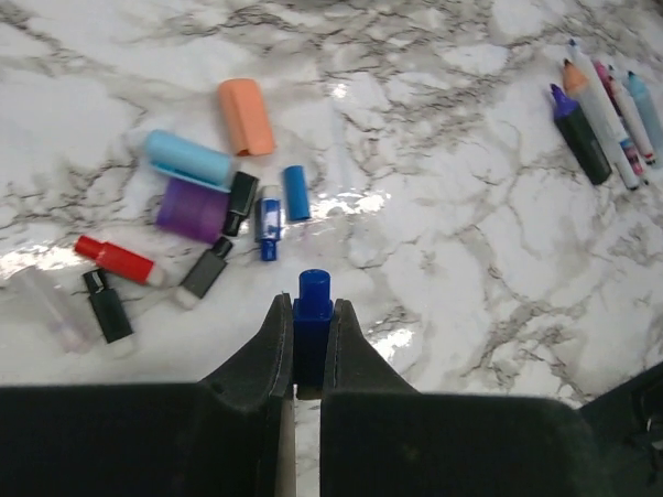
Operator: Depth reading at point column 100, row 103? (Unit: millimeters)
Robot: about 213 millimetres
Operator: The dark blue pen cap @ column 314, row 287 — depth? (Unit: millimeters)
Robot: about 124 millimetres
Operator: For this image, determine the depth of point column 608, row 367. (Unit: millimeters)
Robot: about 362 millimetres
Operator: Of point column 4, row 366 and point column 503, row 190, which is a longer way from the camera?
Robot: point column 503, row 190
Operator: Between the dark blue pen cap @ column 314, row 287 and point column 503, row 190, what's the distance? (Unit: millimeters)
Robot: about 257 millimetres
Operator: Estimate the distance between the camera and point column 335, row 229. (Unit: millimeters)
Robot: about 262 millimetres
Operator: Point column 571, row 170 — depth? (Unit: millimeters)
Robot: about 375 millimetres
